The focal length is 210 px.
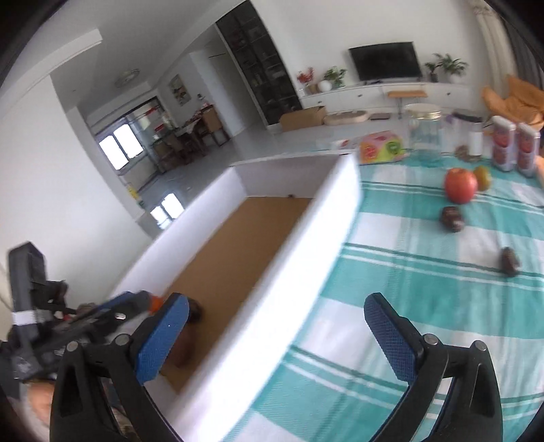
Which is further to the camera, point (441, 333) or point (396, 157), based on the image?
point (396, 157)

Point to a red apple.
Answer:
[461,185]

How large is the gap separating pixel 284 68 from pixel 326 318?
10.527 ft

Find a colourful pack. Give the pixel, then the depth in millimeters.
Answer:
(381, 148), 417 millimeters

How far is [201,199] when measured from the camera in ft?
1.401

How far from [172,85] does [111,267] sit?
435.3cm

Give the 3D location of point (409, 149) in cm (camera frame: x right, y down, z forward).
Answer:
(31.6, -19.9, 39.2)

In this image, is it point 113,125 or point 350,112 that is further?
point 113,125

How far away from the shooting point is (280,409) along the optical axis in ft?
0.566

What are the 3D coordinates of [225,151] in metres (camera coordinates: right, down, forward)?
(-0.863, -1.424, 3.347)

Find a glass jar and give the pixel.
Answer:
(425, 136)

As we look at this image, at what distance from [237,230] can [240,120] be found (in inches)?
170.02

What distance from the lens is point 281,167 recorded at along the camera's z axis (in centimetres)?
41.7

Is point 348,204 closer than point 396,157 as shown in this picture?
Yes

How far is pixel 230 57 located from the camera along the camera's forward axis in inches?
124.68

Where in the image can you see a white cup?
(476, 142)

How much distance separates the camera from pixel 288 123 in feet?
8.610

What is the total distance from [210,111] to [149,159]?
2.179 metres

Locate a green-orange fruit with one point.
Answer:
(483, 176)

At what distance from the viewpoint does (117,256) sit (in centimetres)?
154.6

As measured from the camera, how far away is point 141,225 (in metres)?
2.528

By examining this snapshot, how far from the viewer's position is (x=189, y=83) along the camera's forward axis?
334.6 cm
